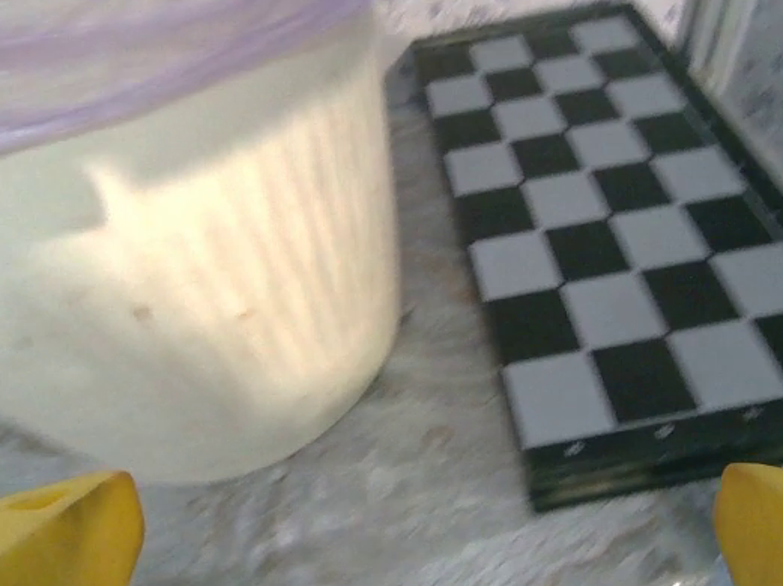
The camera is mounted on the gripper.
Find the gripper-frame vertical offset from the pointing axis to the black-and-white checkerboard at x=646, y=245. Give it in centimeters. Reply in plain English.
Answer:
The gripper's vertical error to the black-and-white checkerboard at x=646, y=245, expressed in its own frame, is 4.7 cm down.
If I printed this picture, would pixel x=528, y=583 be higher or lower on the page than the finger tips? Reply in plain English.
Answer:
In the picture, pixel x=528, y=583 appears lower than the finger tips.
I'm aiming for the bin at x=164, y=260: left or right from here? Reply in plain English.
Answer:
Aligning the TCP with the bin requires a shift to the left.
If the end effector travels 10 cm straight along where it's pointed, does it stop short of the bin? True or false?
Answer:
False.
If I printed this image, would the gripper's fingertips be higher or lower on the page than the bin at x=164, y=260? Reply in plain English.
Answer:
In the image, the gripper's fingertips appear lower than the bin at x=164, y=260.
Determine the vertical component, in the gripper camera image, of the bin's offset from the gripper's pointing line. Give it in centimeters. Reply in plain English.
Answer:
To bring the jaws onto the bin vertically in the wrist view, the gripper should travel 0.6 cm up.
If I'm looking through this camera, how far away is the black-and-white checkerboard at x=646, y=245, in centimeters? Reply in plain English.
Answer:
In this image, the depth of the black-and-white checkerboard is roughly 31.3 cm.
